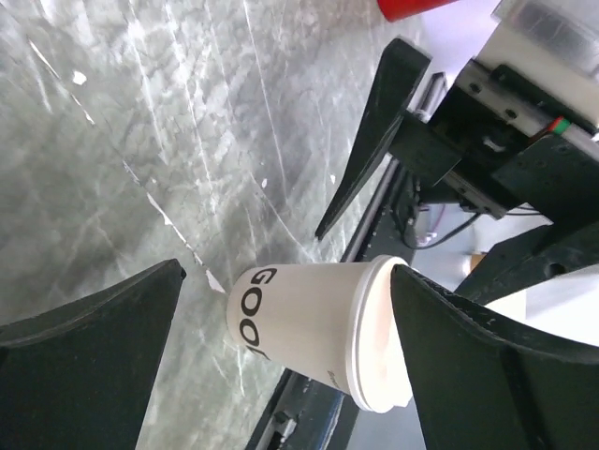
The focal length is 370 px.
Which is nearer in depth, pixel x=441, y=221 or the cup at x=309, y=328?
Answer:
cup at x=309, y=328
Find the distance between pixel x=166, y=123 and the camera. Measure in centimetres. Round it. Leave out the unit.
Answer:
22
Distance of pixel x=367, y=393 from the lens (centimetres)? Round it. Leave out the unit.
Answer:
19
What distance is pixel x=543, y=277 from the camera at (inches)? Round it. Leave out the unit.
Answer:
7
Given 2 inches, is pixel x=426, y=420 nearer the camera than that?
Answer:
No
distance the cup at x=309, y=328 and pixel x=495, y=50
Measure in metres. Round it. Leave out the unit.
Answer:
0.16
